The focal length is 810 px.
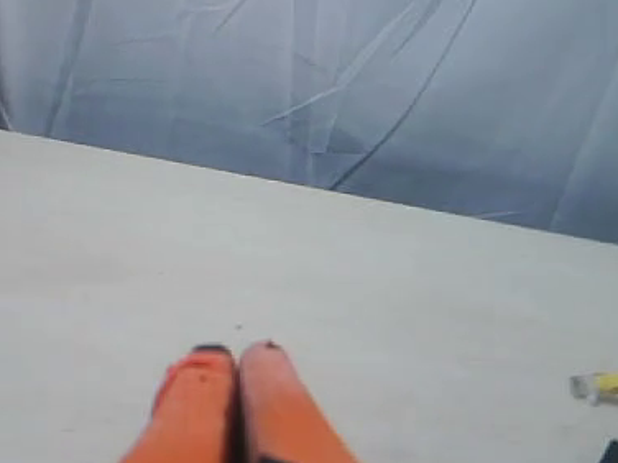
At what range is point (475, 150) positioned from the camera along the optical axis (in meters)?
0.799

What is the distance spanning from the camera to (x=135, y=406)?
40.9cm

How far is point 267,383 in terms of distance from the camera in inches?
4.04

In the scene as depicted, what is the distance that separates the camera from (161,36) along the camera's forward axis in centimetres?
71.0

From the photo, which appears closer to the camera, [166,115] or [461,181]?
[166,115]

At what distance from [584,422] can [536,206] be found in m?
0.362

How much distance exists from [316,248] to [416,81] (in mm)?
232

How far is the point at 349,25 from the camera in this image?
0.726m

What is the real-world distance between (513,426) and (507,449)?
0.023 meters

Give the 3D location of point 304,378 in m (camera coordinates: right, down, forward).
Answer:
(-0.003, 0.084, 0.468)

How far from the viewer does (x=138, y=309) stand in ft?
1.579

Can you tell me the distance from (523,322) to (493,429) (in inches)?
5.42

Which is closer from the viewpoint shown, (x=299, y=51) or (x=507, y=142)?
(x=299, y=51)

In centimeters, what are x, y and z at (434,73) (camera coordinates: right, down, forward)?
(11.6, -14.7, 75.7)

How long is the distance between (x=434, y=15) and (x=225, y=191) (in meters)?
0.251

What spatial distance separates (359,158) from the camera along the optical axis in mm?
790

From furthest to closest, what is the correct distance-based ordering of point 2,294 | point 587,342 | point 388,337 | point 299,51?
point 299,51 → point 587,342 → point 388,337 → point 2,294

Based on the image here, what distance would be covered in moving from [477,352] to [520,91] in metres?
0.323

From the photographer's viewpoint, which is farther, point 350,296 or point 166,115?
point 166,115

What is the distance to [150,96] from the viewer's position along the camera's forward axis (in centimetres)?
73.4

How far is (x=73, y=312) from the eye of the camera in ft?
1.516

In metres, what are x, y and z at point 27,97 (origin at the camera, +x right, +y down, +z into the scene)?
(-0.257, -0.122, 0.716)

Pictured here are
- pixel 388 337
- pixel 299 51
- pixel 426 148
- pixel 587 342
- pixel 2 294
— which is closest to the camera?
pixel 2 294
